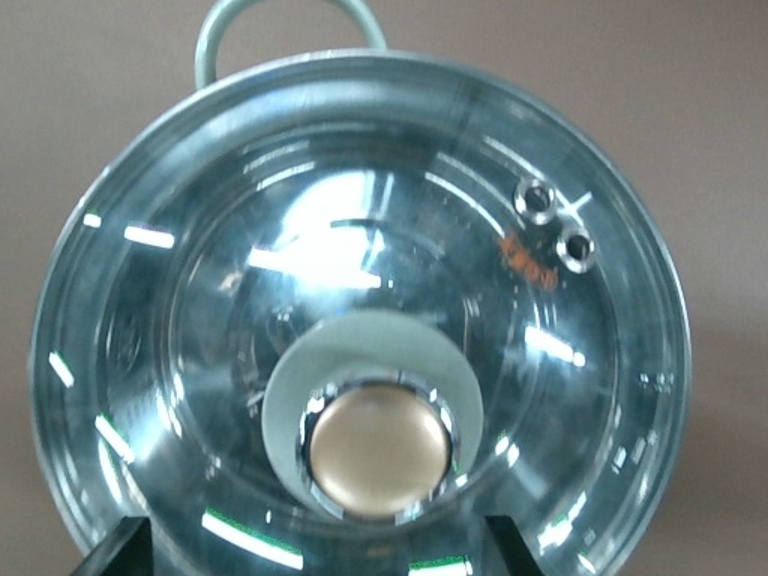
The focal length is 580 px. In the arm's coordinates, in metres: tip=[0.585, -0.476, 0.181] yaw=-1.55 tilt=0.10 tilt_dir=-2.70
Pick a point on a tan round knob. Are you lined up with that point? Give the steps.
Tan round knob: pixel (375, 450)
Going straight down, the gripper lands at: (324, 354)
Gap right in the picture: about 0.017 m
Gap up in the picture: about 0.029 m (as if seen from straight overhead; perspective puts the point's pixel below the landing spot)
Picture right, in the arm's axes = (cos(yaw), sin(yaw)) = (cos(-1.55), sin(-1.55)) = (0.021, -1.000)
Picture up, in the arm's axes = (-sin(yaw), cos(yaw)) = (1.000, 0.021)
Move = gap right * picture right + gap up * picture up = 0.017 * (0.021, -1.000) + 0.029 * (1.000, 0.021) = (0.029, -0.016) m
New position = tip + move = (0.585, -0.476) + (0.029, -0.016) = (0.614, -0.492) m
Length of the move = sqrt(0.029^2 + (-0.016)^2) = 0.033 m
Lined up (within 0.02 m)? 0.033 >= 0.02, so no
